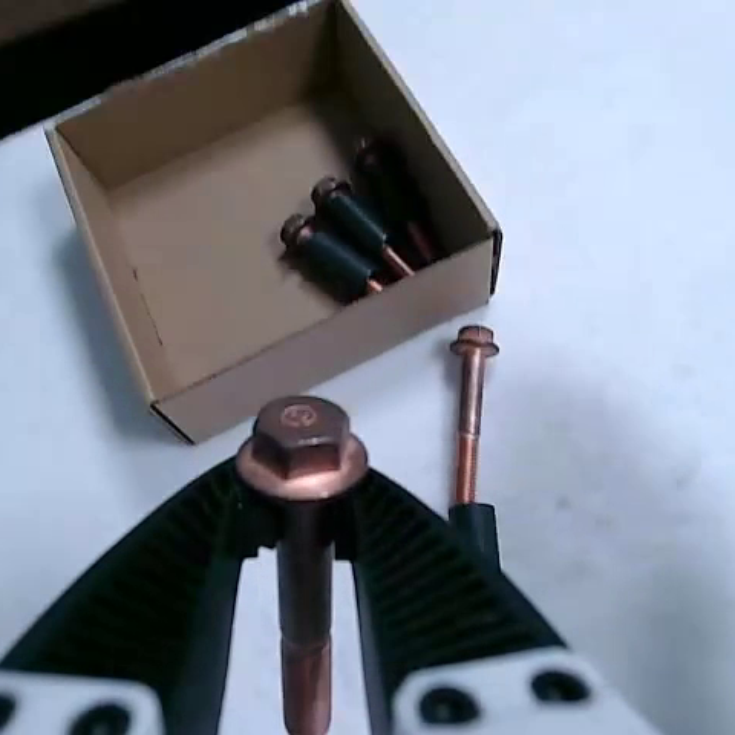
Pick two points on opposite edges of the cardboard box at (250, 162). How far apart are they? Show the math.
True size ≈ 16.8 cm
Edges: (196, 50), (349, 368)
Apparent size = √((349 − 196)² + (368 − 50)²) = 353 px
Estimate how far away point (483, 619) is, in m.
0.090
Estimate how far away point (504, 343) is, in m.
0.307
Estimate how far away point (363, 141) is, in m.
0.340
